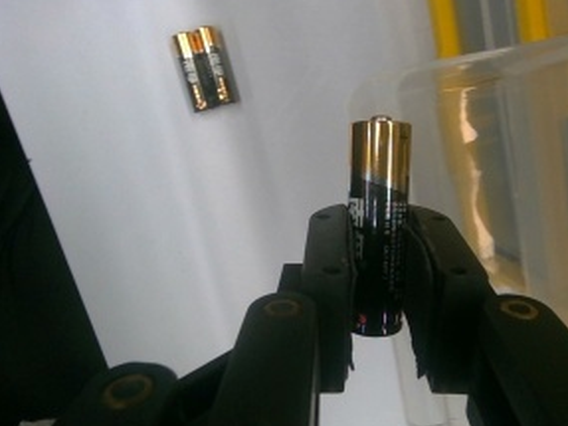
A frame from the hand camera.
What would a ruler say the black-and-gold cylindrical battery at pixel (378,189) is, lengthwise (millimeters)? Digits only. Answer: 53
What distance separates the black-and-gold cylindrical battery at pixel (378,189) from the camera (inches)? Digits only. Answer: 3.9
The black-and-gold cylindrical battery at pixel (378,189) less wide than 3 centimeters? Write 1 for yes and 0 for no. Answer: 1
